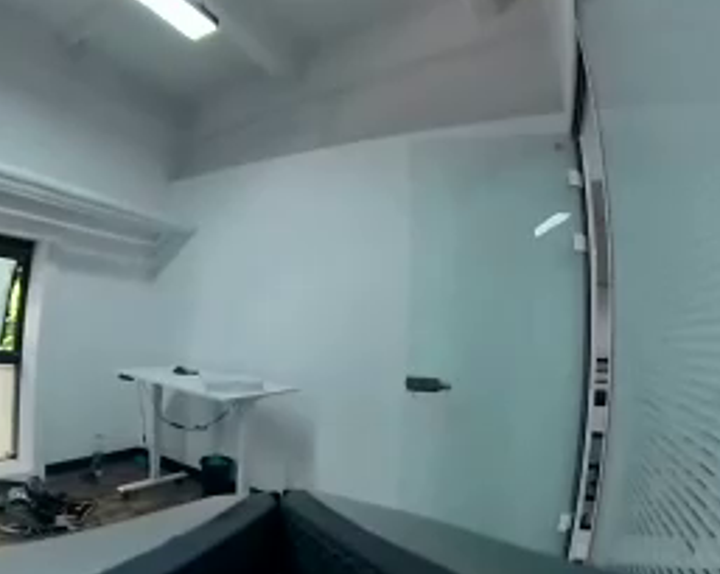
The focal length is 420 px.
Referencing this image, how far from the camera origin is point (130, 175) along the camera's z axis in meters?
2.897

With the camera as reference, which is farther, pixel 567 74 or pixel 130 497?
pixel 130 497

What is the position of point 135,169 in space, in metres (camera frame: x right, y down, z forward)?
(-1.721, -0.934, 2.937)

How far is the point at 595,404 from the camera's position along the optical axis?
1.914 metres

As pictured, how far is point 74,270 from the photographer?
8.557 feet

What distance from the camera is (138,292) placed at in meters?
3.126

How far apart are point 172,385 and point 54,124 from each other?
1.947 metres

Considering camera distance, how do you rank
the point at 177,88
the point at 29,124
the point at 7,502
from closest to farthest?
the point at 7,502, the point at 29,124, the point at 177,88

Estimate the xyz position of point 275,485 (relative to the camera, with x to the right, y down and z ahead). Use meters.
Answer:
(-0.513, 1.288, 2.540)

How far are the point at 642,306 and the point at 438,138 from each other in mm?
1701

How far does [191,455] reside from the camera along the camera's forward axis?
2890 millimetres

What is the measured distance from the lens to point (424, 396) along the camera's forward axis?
6.961ft

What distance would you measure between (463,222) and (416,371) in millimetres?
795

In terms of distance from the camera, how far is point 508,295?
2066 mm

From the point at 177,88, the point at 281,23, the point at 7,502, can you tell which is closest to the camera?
the point at 7,502

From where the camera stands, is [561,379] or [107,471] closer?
[561,379]

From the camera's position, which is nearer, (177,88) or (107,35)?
(107,35)

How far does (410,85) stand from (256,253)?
4.952 feet

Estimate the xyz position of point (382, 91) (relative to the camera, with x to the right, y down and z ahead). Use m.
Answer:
(0.172, -1.282, 2.660)

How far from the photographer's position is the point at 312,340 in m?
2.575

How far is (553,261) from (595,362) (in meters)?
0.517

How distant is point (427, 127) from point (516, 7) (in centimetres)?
100.3

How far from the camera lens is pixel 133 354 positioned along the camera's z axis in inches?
121.26
